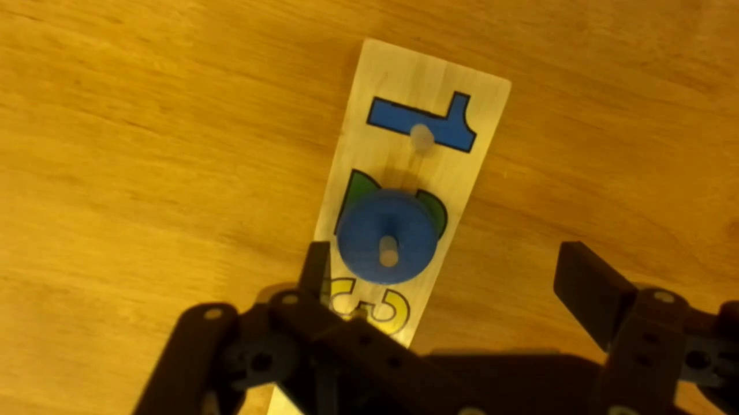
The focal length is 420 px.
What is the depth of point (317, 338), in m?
0.092
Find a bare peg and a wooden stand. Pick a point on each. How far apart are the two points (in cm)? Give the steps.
Bare peg: at (421, 138), depth ≈ 16.2 cm
Wooden stand: at (404, 64), depth ≈ 15.2 cm
Difference across the image ≈ 2.6 cm
Depth difference = 16.2 − 15.2 = 1.0 cm
Straight-line distance = √(difference across the image² + depth difference²) = √(2.6² + 1.0²) = 2.8 cm
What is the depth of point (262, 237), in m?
0.181
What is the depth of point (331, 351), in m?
0.088
